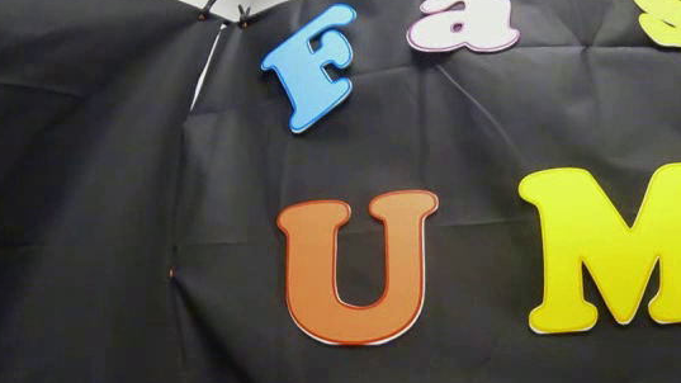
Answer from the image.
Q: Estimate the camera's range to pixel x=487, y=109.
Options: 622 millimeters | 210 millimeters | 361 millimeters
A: 622 millimeters
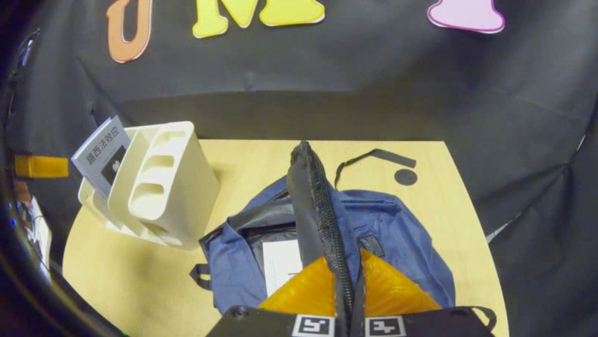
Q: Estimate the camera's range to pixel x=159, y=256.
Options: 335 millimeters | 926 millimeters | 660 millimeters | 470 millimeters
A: 470 millimeters
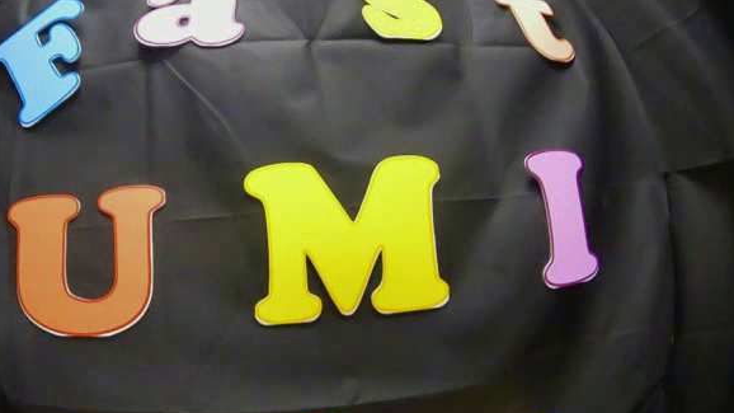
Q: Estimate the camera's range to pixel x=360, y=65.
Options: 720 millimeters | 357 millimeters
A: 720 millimeters
